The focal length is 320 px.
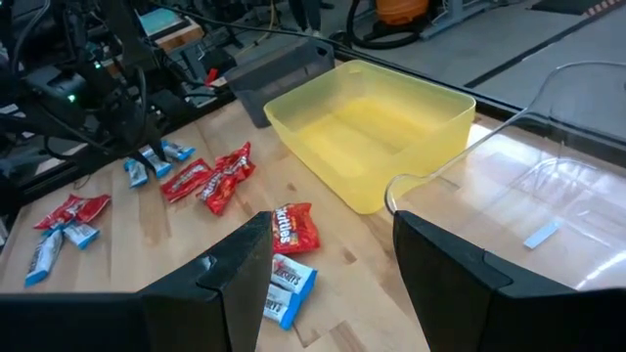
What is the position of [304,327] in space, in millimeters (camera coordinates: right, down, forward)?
(-6, 133, 276)

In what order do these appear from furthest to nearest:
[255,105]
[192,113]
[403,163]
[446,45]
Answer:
1. [446,45]
2. [192,113]
3. [255,105]
4. [403,163]

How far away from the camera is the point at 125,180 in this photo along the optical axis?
1.667 feet

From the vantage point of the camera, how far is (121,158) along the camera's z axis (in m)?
0.562

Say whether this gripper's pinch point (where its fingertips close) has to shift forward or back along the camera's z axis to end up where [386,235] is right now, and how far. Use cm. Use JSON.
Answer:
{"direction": "forward", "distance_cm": 21.6}

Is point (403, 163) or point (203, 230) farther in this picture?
point (203, 230)

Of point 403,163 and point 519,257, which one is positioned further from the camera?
point 403,163

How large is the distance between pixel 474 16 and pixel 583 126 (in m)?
2.590

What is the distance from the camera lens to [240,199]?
41.2 cm

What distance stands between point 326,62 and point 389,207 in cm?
31.7

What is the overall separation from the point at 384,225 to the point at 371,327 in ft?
0.347

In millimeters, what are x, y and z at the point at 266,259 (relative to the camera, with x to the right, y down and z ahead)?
(-13, 25, 92)

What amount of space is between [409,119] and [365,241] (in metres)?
0.213

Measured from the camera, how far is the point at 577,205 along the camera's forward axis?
11.73 inches

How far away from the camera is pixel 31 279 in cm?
38.4

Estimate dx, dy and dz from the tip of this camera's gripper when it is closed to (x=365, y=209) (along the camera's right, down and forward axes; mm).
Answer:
(48, 20, 238)

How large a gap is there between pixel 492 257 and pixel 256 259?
0.183ft

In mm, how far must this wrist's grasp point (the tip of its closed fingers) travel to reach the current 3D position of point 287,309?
201

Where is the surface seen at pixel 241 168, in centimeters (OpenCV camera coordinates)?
(-9.7, -0.8, 44.1)

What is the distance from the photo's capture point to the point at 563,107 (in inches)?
14.61

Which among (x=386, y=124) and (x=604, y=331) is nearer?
(x=604, y=331)

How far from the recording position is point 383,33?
236.2 centimetres

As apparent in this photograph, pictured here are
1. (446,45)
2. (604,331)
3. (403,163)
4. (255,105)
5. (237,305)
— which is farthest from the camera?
(446,45)

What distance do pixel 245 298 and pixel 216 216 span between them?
34.3cm

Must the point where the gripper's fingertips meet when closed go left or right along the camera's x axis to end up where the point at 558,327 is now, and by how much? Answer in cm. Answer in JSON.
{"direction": "right", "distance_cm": 2.5}

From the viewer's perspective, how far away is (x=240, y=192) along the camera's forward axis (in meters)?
0.424

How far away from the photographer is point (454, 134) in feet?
1.147
